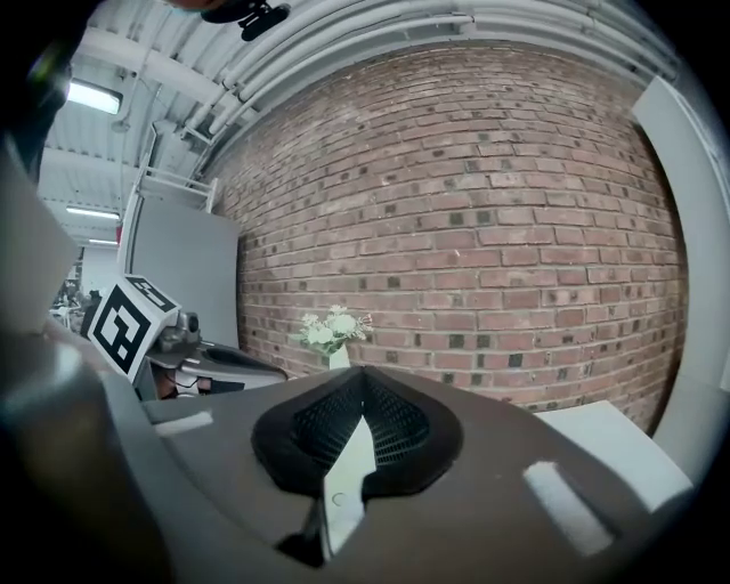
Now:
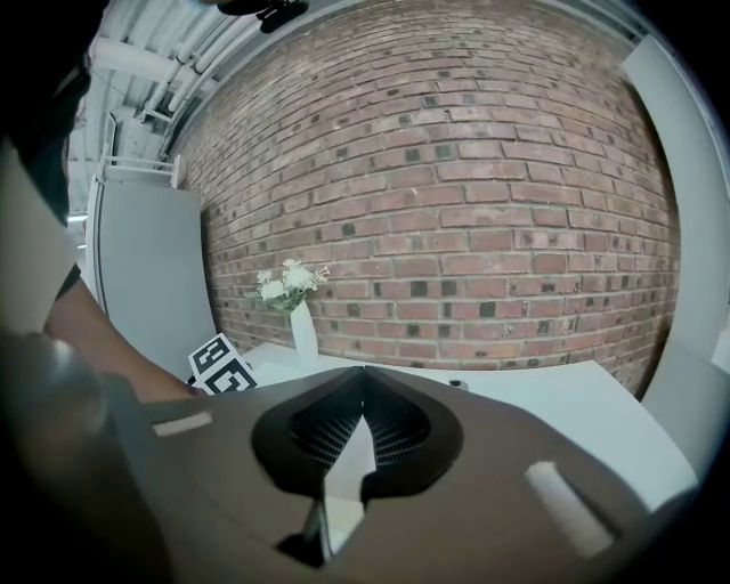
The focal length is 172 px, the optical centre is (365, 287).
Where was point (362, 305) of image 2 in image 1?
[401, 352]
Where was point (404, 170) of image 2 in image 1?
[448, 232]
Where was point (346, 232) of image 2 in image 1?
[391, 284]
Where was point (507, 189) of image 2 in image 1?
[537, 253]
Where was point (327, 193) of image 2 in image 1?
[375, 246]
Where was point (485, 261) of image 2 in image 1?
[515, 318]
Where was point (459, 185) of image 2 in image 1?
[496, 249]
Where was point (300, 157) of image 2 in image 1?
[348, 207]
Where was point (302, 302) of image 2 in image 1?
[343, 346]
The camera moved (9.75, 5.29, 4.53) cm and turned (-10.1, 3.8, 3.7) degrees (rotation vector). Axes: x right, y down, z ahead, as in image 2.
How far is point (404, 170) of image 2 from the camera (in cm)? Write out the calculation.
In image 1: (448, 232)
Lens distortion: too large to triangulate
Depth ≈ 39.6 cm
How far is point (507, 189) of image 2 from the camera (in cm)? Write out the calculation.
In image 1: (537, 253)
Lens distortion: too large to triangulate
Depth ≈ 32.4 cm
